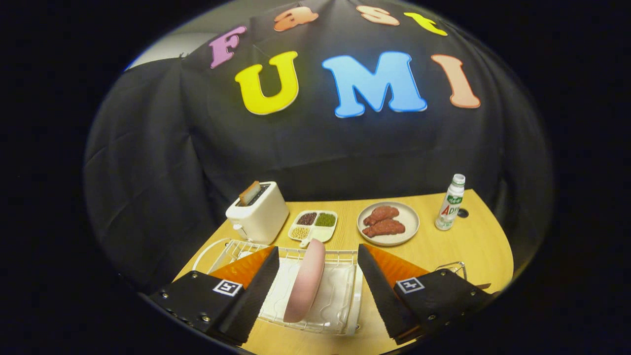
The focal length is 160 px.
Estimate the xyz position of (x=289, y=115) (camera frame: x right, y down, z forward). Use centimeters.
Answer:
(-12.3, -31.1, 57.7)

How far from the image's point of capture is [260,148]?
2.204 feet

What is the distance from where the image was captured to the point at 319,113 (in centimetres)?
55.5

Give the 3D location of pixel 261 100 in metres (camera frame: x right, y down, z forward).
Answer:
(-0.248, -0.396, 0.556)

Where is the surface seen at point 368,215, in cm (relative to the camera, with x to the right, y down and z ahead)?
(16.3, 12.6, 53.3)

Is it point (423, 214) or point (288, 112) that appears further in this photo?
point (288, 112)

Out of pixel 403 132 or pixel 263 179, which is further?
pixel 263 179

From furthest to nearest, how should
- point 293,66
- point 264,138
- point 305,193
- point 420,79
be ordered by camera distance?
point 305,193
point 264,138
point 293,66
point 420,79

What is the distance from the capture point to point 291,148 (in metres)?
0.648

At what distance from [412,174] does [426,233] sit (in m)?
0.304

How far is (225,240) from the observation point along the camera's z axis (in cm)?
54.0

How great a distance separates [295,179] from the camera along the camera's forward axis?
72.2 cm

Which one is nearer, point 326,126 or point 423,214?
point 423,214

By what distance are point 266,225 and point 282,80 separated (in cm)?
61.9

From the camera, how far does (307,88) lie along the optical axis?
1.667ft

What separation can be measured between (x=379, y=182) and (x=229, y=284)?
0.663 m

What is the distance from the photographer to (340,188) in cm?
70.1

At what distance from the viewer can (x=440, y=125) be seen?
18.00 inches

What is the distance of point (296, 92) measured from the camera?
52.2 cm

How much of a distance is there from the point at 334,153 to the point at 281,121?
262mm

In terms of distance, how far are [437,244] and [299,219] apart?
48.4 centimetres

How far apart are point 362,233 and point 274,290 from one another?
30.8cm

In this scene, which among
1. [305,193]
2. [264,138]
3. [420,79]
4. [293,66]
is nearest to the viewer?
[420,79]
